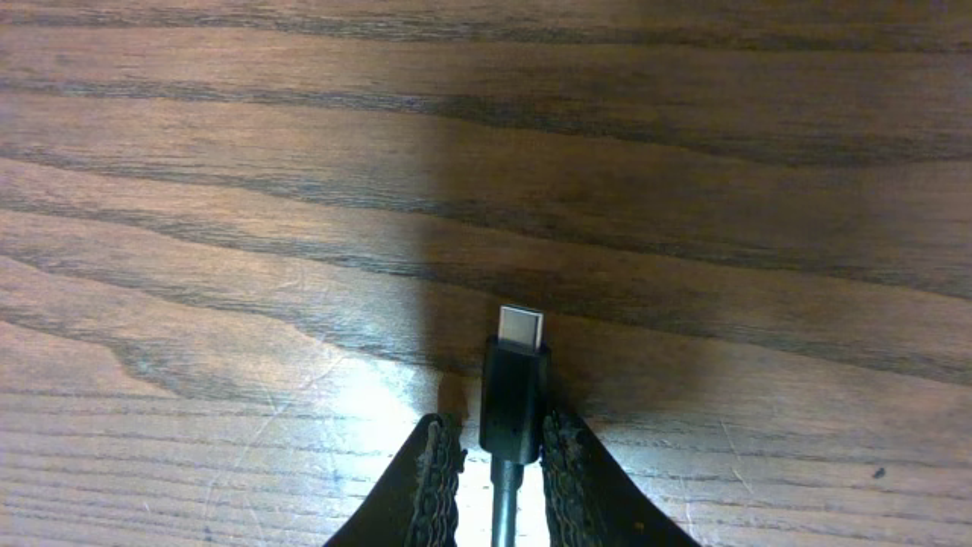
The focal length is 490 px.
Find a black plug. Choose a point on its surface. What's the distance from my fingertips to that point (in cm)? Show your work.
Where the fingertips would meet: pixel (480, 452), depth ≈ 9.5 cm
Black plug: pixel (518, 354), depth ≈ 8.9 cm
Ahead = object depth - fingertip depth = 8.9 - 9.5 = -0.6 cm
Right of the fingertips ≈ 0.7 cm
Down from the fingertips ≈ -2.0 cm
Straight-line distance = √(ahead² + right² + down²) = √((-0.6)² + 0.7² + (-2.0)²) = 2.2 cm
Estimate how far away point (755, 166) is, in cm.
8.1
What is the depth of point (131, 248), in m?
0.100
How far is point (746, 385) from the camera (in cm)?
9.0
